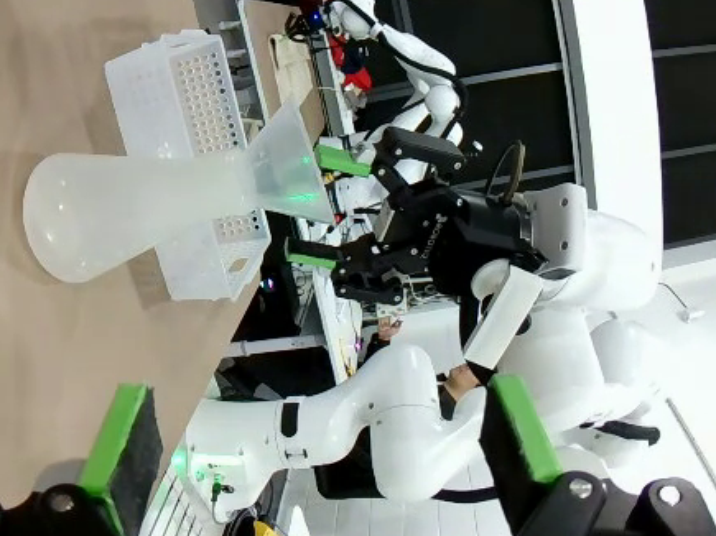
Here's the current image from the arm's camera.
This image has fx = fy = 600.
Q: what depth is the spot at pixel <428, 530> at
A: roughly 9.6 feet
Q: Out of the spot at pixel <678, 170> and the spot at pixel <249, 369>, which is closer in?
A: the spot at pixel <249, 369>
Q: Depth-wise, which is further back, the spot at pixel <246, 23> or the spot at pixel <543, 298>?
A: the spot at pixel <246, 23>
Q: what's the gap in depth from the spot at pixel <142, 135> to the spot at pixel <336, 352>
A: roughly 5.2 feet
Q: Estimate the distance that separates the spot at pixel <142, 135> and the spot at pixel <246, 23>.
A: roughly 4.0 feet
